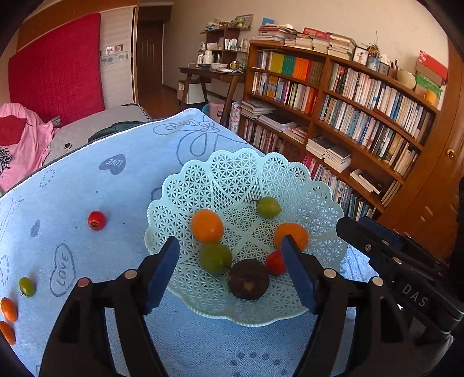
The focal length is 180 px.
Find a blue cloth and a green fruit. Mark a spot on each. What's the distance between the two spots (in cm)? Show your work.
Blue cloth: at (116, 174), depth ≈ 28.3 cm
Green fruit: at (215, 255), depth ≈ 16.8 cm
Offset across the image ≈ 21.7 cm
Depth offset = 28.3 - 16.8 = 11.5 cm
Distance = √(offset across the image² + depth offset²) = √(21.7² + 11.5²) = 24.6 cm
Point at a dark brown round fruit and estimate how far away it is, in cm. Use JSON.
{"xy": [248, 276], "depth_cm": 15.0}
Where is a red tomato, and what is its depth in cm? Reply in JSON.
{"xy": [274, 262], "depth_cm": 17.5}
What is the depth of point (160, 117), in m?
2.372
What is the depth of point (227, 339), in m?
0.133
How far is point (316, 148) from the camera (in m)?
1.200
